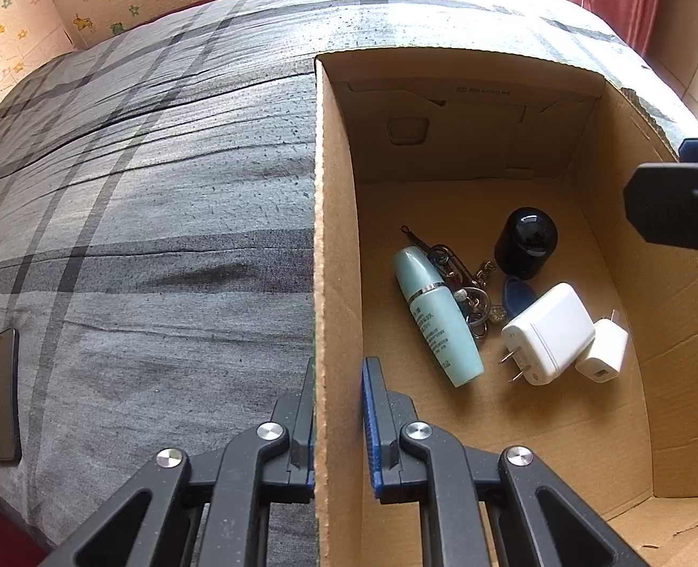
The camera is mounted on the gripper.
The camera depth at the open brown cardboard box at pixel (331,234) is 11 centimeters.
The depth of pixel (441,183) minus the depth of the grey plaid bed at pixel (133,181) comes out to -5 centimeters.
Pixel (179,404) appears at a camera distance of 19 centimeters.
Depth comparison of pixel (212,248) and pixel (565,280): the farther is pixel (212,248).
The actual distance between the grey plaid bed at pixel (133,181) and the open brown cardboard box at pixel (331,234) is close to 32 centimeters.
